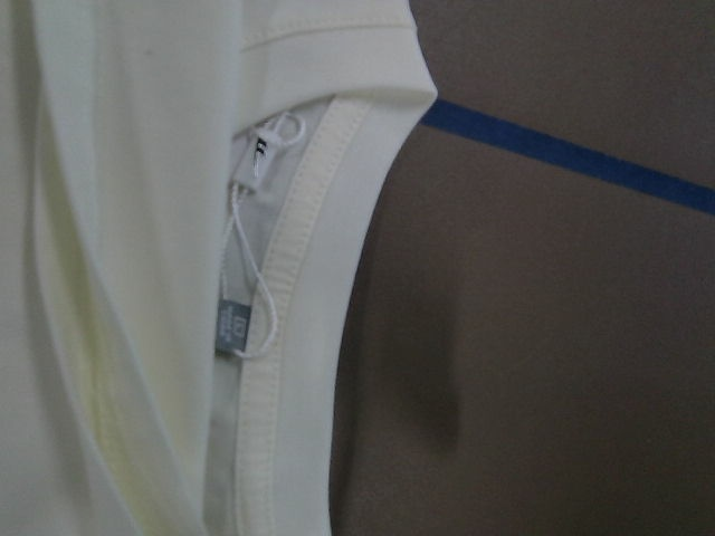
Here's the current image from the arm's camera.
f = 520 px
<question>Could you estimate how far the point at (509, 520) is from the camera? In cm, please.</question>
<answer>The distance from the camera to the point at (509, 520) is 18.7 centimeters.</answer>
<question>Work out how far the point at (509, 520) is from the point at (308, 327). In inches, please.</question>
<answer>The direct distance between the point at (509, 520) and the point at (308, 327) works out to 4.2 inches.</answer>
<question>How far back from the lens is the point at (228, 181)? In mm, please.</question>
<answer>The camera is separated from the point at (228, 181) by 151 millimeters.</answer>
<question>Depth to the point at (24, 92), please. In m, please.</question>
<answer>The depth of the point at (24, 92) is 0.132 meters.</answer>
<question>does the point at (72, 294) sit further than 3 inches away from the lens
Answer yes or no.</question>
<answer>yes</answer>
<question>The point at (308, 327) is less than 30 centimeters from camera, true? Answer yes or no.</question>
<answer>yes</answer>
